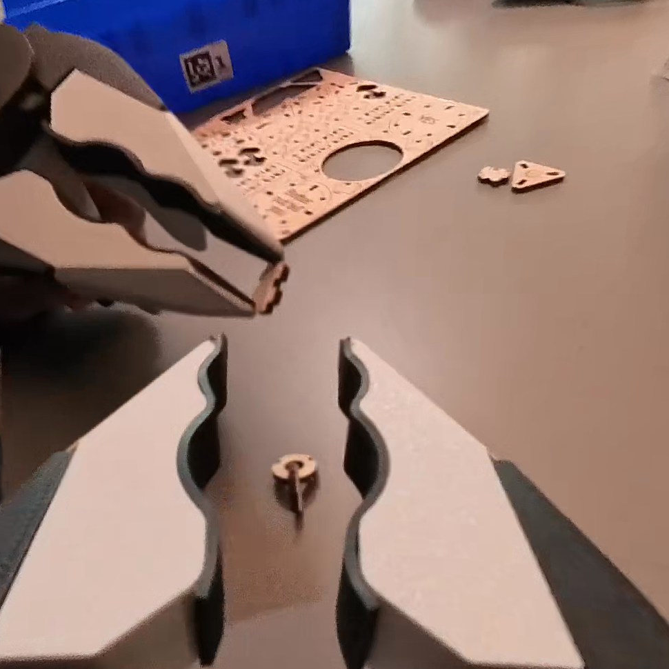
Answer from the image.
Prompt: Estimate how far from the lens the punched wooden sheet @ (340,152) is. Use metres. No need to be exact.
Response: The punched wooden sheet @ (340,152) sits about 0.40 m away.

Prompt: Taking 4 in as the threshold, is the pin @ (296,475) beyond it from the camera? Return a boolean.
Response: True

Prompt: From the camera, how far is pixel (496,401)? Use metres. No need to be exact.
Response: 0.23 m or so.

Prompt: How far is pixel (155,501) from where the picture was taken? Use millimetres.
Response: Roughly 79 mm from the viewpoint.

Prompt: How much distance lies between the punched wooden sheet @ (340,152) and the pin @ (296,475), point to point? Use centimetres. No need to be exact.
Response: ~27 cm

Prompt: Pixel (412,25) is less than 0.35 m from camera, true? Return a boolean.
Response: False

